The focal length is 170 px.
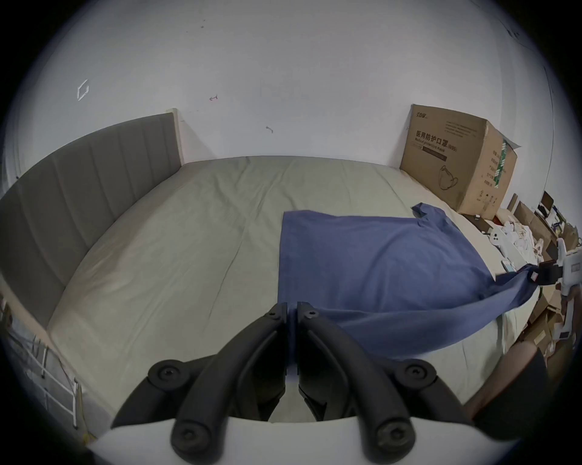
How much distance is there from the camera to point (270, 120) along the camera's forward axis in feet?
2.87

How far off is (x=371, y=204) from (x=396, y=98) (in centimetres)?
91.3

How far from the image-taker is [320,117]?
34.28 inches

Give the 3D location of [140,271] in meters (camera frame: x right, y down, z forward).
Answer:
(-0.332, 0.085, 0.280)

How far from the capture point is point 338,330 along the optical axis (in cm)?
7.2

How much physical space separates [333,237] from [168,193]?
656 millimetres

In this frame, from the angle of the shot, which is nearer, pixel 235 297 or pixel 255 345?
pixel 255 345

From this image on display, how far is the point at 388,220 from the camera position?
1.521 ft

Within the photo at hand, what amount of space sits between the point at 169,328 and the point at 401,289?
415 millimetres

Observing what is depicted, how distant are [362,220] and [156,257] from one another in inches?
20.92

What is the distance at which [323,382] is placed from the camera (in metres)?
0.06

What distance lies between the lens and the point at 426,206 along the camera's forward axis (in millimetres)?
503

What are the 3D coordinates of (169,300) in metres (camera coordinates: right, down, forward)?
(-0.216, 0.120, 0.242)

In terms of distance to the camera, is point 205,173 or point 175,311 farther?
point 205,173

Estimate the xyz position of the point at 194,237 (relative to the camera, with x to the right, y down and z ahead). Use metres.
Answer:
(-0.235, 0.010, 0.376)

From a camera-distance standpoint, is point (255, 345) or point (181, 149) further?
point (181, 149)

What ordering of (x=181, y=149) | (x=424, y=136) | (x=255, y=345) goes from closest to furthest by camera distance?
(x=255, y=345) → (x=424, y=136) → (x=181, y=149)

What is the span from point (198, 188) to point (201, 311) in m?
0.53

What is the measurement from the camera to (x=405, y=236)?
0.41m

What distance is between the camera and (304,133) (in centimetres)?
93.3

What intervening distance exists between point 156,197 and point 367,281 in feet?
2.53

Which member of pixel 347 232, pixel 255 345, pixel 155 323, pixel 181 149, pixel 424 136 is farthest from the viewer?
pixel 181 149

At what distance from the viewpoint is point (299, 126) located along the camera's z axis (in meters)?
0.90
